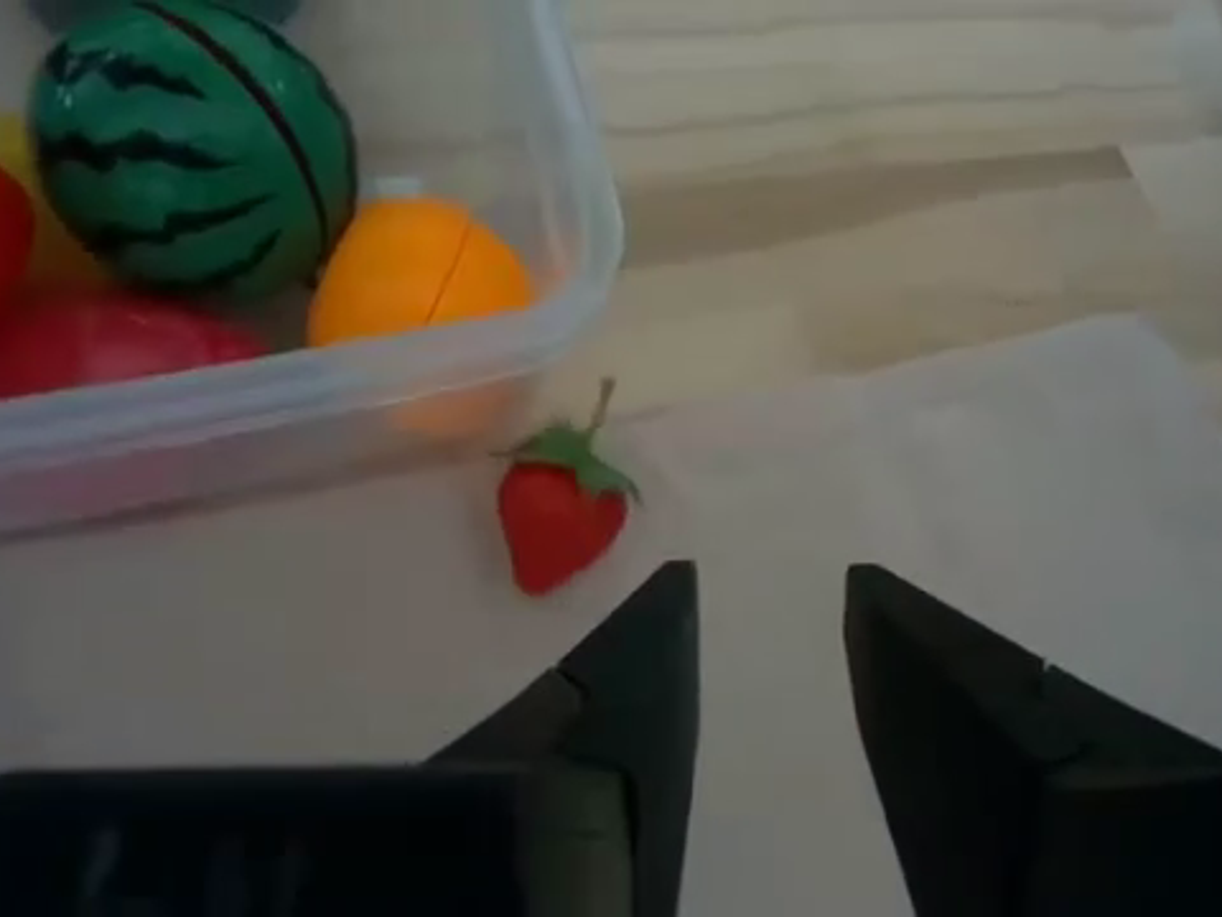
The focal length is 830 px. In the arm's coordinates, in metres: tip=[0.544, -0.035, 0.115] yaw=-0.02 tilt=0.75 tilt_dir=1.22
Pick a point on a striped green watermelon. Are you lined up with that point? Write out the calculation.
Striped green watermelon: at (192, 149)
Spot straight below the gripper: (611, 685)
Error right in the picture: about -0.097 m
Error up in the picture: about 0.088 m
Picture right, in the arm's axes = (cos(yaw), sin(yaw)) = (cos(-0.02), sin(-0.02)) = (1.000, -0.020)
Picture up, in the arm's axes = (-sin(yaw), cos(yaw)) = (0.020, 1.000)
Move = error right * picture right + error up * picture up = -0.097 * (1.000, -0.020) + 0.088 * (0.020, 1.000) = (-0.095, 0.090) m
New position = tip + move = (0.544, -0.035) + (-0.095, 0.090) = (0.449, 0.055) m
Length of the move = sqrt((-0.095)^2 + 0.090^2) = 0.131 m
Lined up (within 0.02 m)? 0.131 >= 0.02, so no
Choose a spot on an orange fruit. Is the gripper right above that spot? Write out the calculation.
Orange fruit: at (421, 268)
Spot straight below the gripper: (611, 685)
Error right in the picture: about -0.056 m
Error up in the picture: about 0.083 m
Picture right, in the arm's axes = (cos(yaw), sin(yaw)) = (cos(-0.02), sin(-0.02)) = (1.000, -0.020)
Picture up, in the arm's axes = (-sin(yaw), cos(yaw)) = (0.020, 1.000)
Move = error right * picture right + error up * picture up = -0.056 * (1.000, -0.020) + 0.083 * (0.020, 1.000) = (-0.054, 0.084) m
New position = tip + move = (0.544, -0.035) + (-0.054, 0.084) = (0.490, 0.049) m
Length of the move = sqrt((-0.054)^2 + 0.084^2) = 0.100 m
Lined up (within 0.02 m)? 0.100 >= 0.02, so no
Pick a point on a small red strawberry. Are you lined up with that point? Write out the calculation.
Small red strawberry: at (558, 510)
Spot straight below the gripper: (611, 685)
Error right in the picture: about -0.019 m
Error up in the picture: about 0.041 m
Picture right, in the arm's axes = (cos(yaw), sin(yaw)) = (cos(-0.02), sin(-0.02)) = (1.000, -0.020)
Picture up, in the arm's axes = (-sin(yaw), cos(yaw)) = (0.020, 1.000)
Move = error right * picture right + error up * picture up = -0.019 * (1.000, -0.020) + 0.041 * (0.020, 1.000) = (-0.018, 0.041) m
New position = tip + move = (0.544, -0.035) + (-0.018, 0.041) = (0.526, 0.006) m
Length of the move = sqrt((-0.018)^2 + 0.041^2) = 0.045 m
Lined up (within 0.02 m)? 0.045 >= 0.02, so no
